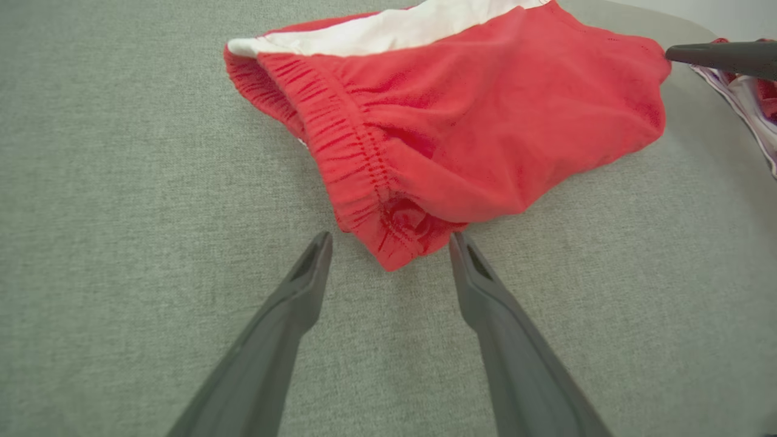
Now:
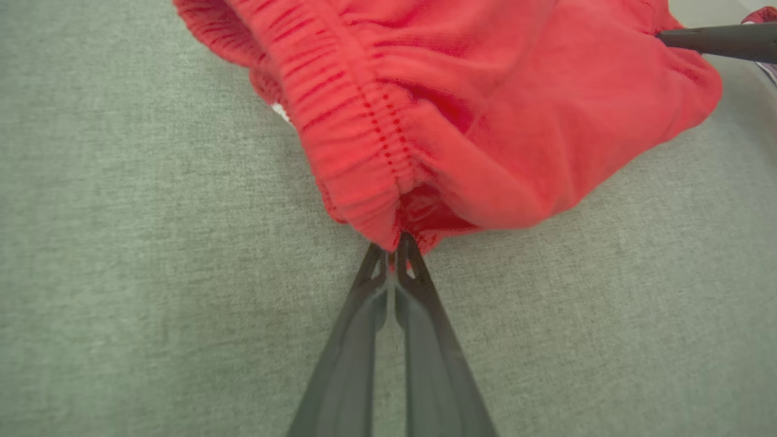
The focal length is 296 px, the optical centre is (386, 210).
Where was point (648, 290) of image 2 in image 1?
[592, 278]
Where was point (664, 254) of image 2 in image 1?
[608, 249]
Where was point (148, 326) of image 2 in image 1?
[201, 293]
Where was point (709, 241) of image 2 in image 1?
[652, 241]
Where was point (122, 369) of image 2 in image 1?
[182, 324]
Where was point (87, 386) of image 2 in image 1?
[155, 336]
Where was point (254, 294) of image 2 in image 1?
[278, 271]
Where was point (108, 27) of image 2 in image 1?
[166, 75]
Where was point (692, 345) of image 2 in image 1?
[635, 325]
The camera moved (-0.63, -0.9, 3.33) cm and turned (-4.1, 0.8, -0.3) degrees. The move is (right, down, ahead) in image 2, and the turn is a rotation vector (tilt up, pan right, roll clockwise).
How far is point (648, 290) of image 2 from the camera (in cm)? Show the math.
In image 1: (592, 278)
Lens distortion: too large to triangulate
Depth by eye ≈ 12.2 cm
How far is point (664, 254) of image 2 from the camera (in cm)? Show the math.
In image 1: (608, 249)
Lens distortion: too large to triangulate
Depth by eye ≈ 13.0 cm
